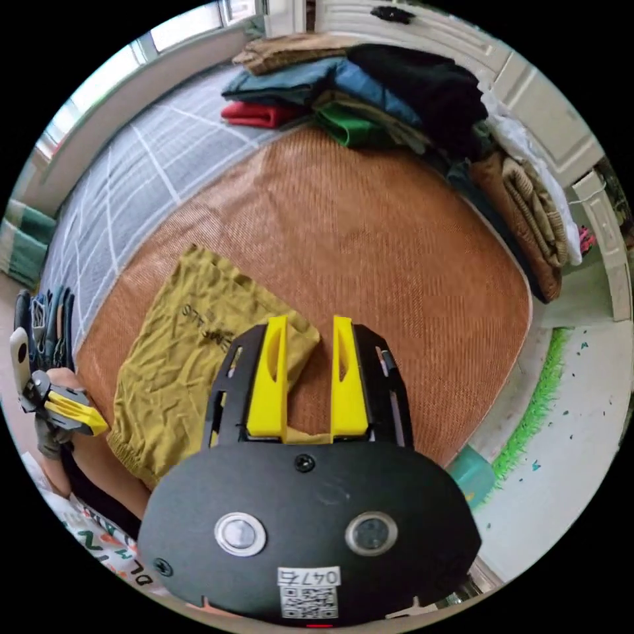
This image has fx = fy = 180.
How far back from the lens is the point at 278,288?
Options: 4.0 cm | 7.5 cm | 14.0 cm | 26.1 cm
26.1 cm
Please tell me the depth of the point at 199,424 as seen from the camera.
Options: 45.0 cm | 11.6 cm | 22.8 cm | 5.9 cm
22.8 cm
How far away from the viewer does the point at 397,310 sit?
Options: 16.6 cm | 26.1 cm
26.1 cm
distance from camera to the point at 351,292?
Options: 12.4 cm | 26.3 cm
26.3 cm
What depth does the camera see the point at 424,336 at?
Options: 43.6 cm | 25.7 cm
25.7 cm
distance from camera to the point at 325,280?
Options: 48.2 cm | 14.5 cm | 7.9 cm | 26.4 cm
26.4 cm
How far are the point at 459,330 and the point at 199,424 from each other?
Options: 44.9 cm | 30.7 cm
44.9 cm
